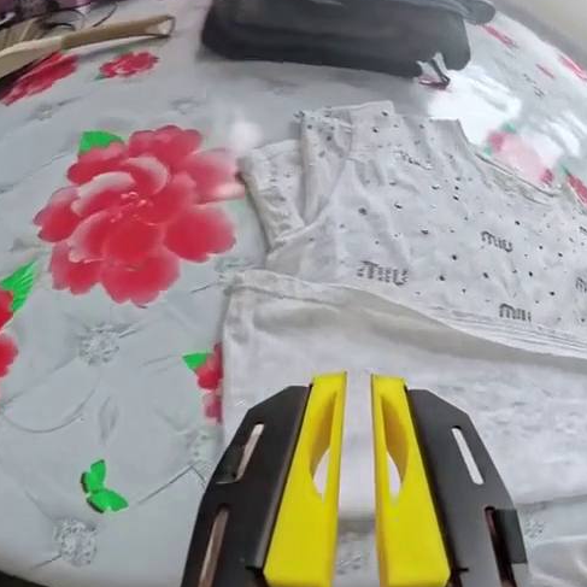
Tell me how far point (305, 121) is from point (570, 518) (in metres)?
0.522

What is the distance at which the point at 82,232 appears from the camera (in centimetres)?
28.1

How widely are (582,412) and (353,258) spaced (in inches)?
12.12

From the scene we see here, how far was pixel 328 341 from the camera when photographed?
0.866ft

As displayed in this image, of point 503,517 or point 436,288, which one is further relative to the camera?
point 436,288

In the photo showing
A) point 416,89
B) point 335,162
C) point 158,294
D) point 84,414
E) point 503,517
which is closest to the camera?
point 503,517

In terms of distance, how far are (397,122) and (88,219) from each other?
371 mm

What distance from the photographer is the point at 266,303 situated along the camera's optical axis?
27.1 centimetres

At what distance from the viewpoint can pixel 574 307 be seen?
0.333m

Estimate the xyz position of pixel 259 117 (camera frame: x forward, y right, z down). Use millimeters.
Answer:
(372, -44, -200)

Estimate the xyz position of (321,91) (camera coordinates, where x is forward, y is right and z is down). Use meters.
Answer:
(0.421, 0.025, -0.270)

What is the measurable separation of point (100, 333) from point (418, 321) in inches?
10.33

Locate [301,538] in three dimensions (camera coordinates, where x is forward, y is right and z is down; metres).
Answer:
(0.059, 0.000, 0.050)

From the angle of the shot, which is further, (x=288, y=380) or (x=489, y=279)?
(x=489, y=279)

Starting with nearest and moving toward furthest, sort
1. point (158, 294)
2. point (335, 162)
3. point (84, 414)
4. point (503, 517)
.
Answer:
point (503, 517)
point (84, 414)
point (158, 294)
point (335, 162)

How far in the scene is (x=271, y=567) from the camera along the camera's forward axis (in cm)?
5.3

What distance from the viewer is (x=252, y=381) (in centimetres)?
23.9

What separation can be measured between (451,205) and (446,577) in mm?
385

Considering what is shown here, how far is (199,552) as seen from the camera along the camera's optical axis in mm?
58

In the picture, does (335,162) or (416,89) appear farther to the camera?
(416,89)

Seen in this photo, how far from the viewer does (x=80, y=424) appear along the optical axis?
209 millimetres

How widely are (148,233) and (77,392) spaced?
0.139m

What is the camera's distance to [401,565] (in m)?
0.049
